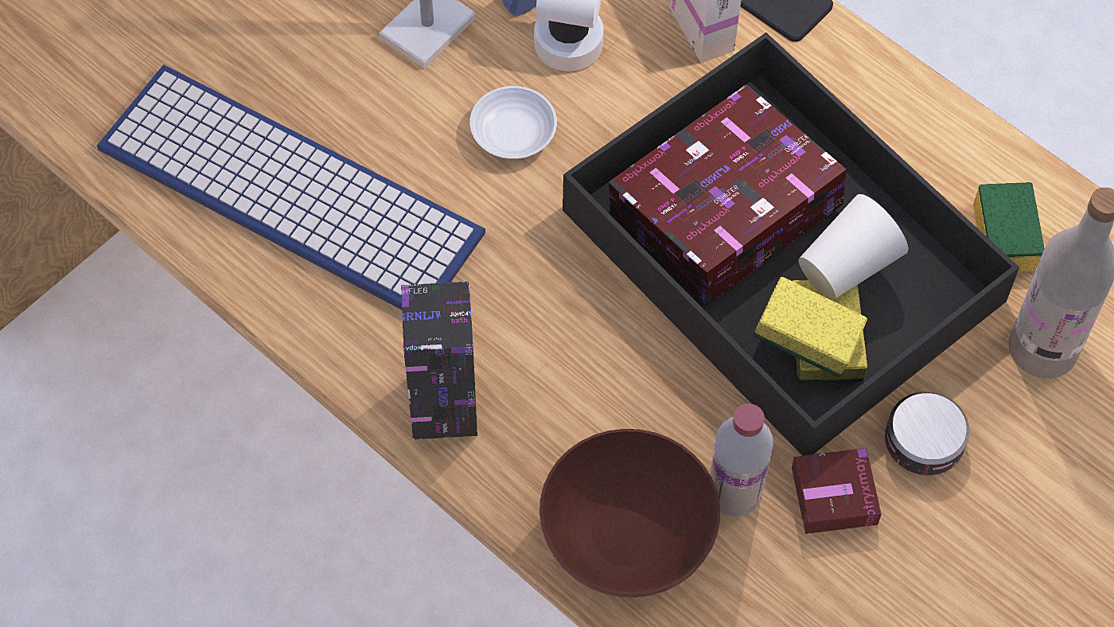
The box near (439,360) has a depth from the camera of 2.20 m.
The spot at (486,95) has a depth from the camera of 2.54 m.
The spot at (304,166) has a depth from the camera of 2.49 m.
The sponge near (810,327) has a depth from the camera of 2.33 m.
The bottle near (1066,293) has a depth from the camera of 2.24 m.
